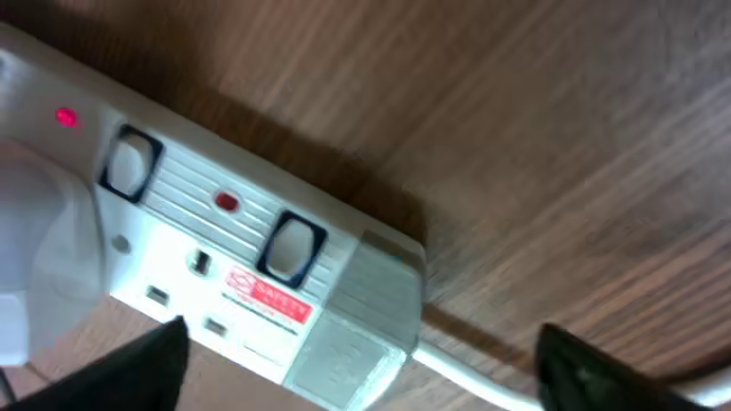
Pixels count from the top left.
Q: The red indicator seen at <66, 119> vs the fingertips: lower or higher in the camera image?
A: Higher.
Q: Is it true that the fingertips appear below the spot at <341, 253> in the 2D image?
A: Yes.
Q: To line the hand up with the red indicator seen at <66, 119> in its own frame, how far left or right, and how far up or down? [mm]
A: Left 87 mm, up 49 mm.
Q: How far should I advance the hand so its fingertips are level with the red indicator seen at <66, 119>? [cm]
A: ~3.6 cm.
